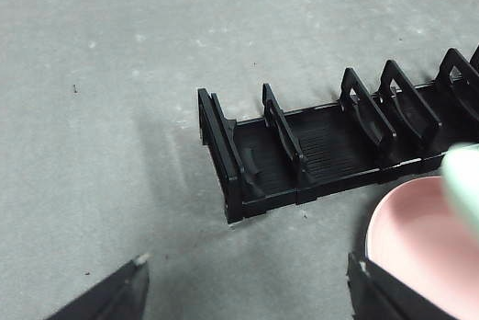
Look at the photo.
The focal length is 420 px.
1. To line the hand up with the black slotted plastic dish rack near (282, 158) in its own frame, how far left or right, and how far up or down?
The alignment correction needed for the black slotted plastic dish rack near (282, 158) in the tool frame is 3.6 cm right and 8.4 cm down.
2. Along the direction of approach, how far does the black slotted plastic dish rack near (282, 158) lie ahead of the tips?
The black slotted plastic dish rack is 33.4 cm ahead.
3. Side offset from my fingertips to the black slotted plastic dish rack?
Should be 3.6 cm right.
